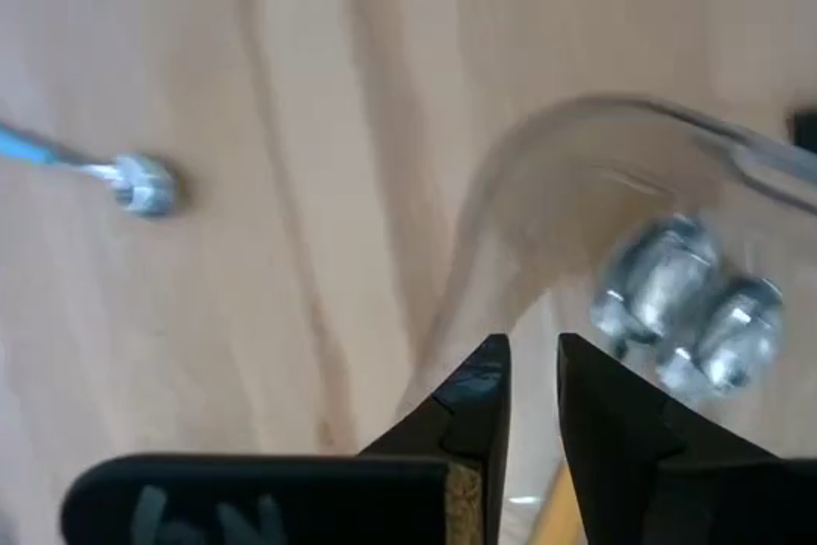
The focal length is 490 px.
In this image, is the light-blue handle less than 0.4 metres from the tips of the fingers?
(A) No
(B) Yes
B
